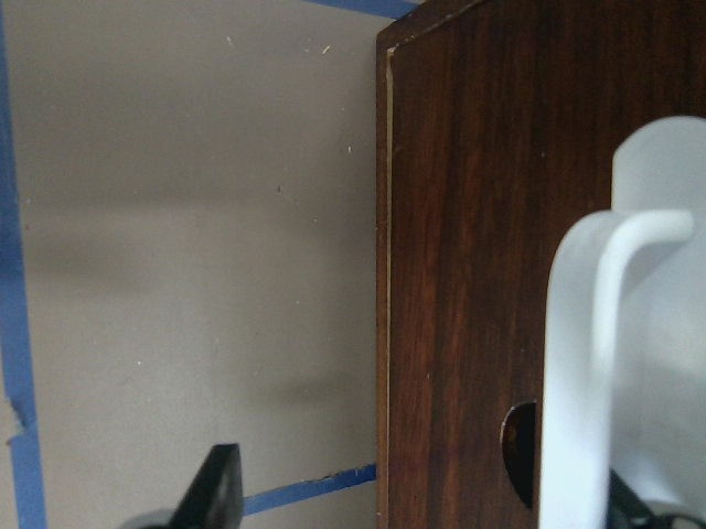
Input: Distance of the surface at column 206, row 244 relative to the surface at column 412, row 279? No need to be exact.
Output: ~0.09 metres
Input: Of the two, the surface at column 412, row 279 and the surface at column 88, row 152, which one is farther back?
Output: The surface at column 412, row 279
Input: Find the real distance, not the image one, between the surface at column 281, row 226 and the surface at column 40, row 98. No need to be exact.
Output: ~0.11 metres
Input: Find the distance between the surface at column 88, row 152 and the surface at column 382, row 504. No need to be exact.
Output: ~0.22 metres
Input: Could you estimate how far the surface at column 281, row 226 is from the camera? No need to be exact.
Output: ~0.24 metres
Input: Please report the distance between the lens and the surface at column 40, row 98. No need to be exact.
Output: ~0.19 metres
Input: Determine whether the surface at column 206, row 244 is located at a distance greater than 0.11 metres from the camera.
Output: Yes
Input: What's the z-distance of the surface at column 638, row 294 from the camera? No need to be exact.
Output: ~0.13 metres
